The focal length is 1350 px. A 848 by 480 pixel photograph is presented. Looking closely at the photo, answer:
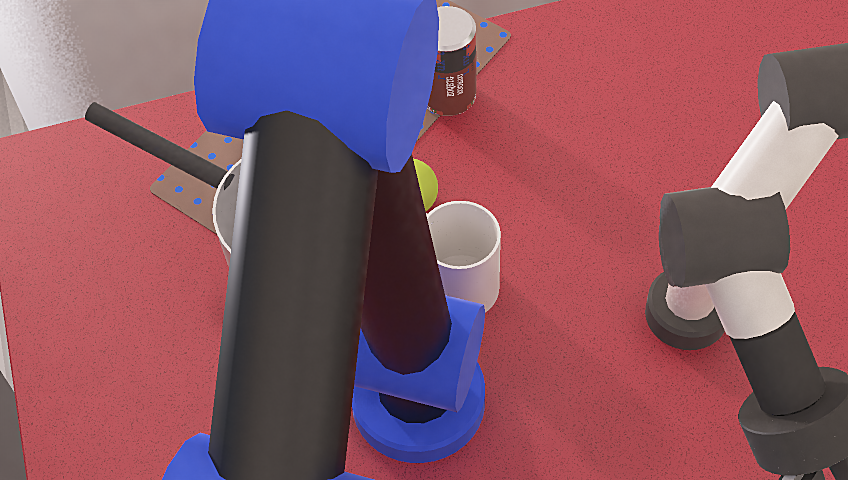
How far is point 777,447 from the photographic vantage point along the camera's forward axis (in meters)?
0.941

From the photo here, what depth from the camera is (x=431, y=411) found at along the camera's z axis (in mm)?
1312

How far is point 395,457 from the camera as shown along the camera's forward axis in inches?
52.58

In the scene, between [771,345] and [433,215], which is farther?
[433,215]

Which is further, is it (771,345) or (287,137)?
(771,345)

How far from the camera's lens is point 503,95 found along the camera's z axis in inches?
62.68

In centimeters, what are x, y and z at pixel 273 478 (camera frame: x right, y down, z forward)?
(-8.2, 13.0, 73.4)

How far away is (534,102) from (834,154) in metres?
0.345

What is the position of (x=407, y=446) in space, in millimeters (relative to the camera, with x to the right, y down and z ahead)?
(-16, 201, 1314)

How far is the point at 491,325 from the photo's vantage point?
142.4 cm

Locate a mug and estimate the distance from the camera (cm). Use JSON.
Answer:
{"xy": [466, 245], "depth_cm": 145.1}

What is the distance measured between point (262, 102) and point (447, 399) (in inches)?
21.65

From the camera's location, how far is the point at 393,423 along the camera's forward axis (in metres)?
1.328

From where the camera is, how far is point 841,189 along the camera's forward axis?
59.16 inches

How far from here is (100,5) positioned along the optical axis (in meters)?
1.935

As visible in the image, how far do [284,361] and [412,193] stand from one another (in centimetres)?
21.4

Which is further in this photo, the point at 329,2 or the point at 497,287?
the point at 497,287

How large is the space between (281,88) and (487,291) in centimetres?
69.5
